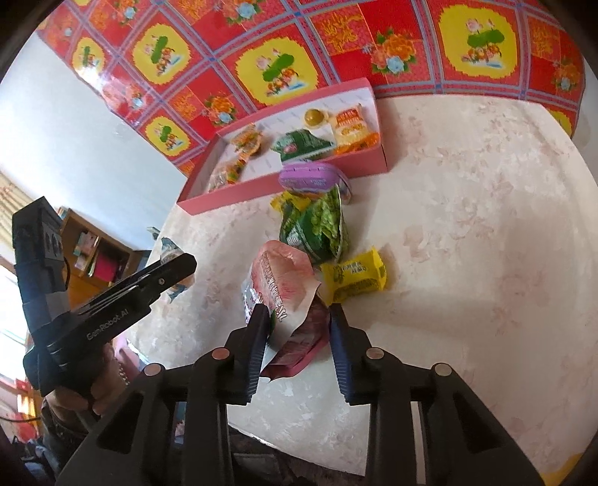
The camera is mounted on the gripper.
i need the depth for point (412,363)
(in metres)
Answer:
0.119 metres
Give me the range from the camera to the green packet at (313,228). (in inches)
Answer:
6.6 inches
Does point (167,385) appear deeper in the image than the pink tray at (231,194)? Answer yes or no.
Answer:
no
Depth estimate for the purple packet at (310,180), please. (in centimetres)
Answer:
17.1 centimetres
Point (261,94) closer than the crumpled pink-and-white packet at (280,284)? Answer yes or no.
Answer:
no
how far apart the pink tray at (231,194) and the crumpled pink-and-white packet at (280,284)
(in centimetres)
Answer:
18.3 centimetres
